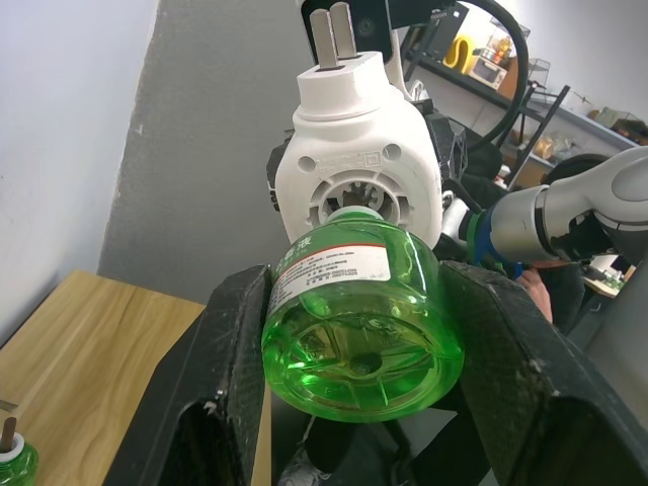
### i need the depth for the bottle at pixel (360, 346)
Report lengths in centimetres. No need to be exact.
8 cm from the camera.

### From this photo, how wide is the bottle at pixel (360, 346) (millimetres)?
40 mm wide.

